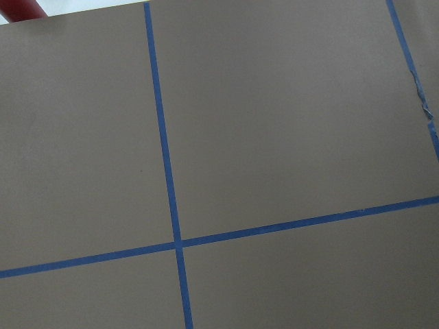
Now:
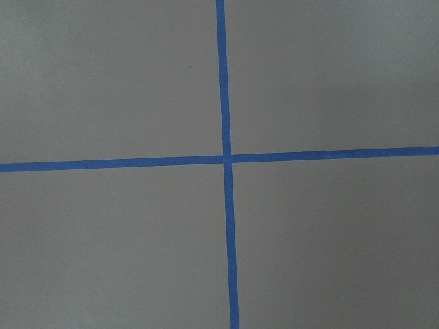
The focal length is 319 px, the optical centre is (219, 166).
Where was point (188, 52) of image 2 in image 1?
[138, 159]
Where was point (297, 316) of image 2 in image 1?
out of view
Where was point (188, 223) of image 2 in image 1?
[150, 305]
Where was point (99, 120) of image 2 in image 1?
[68, 225]
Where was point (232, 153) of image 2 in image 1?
[182, 238]
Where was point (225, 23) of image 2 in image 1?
[165, 132]
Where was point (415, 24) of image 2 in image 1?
[318, 113]
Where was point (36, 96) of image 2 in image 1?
[15, 211]
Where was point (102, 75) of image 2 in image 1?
[69, 186]
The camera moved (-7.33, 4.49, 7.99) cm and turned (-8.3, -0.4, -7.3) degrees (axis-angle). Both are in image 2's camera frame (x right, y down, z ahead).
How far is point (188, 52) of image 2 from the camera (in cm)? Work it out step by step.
Match in image 1: (138, 159)
Lens distortion: small
Corrected for the turn = (138, 159) rotated by (8.3, 0.4, 7.3) degrees = (144, 102)
Parallax in y = 102 - 52 = 50 px
Pixels from centre = 102 - 166 = -64 px
Depth = (focal length * move down - pixels from centre * move ahead) / parallax = (319 * 4.49 - (-64) * 7.99) / 50 = (1432.31 - (-511.36)) / 50 = 1943.67 / 50 = 38.9 cm
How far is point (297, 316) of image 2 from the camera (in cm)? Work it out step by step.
Match in image 1: out of view, so can't triangulate
Depth by eye: about 36.3 cm
